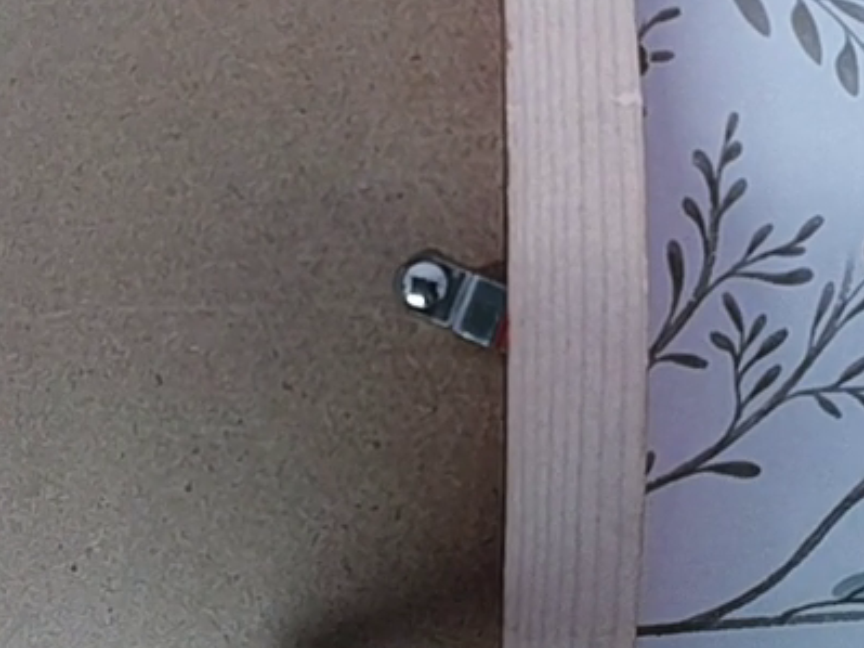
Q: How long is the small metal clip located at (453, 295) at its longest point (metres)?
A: 0.017 metres
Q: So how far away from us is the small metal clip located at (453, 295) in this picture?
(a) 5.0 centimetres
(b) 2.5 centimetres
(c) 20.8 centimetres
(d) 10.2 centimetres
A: d
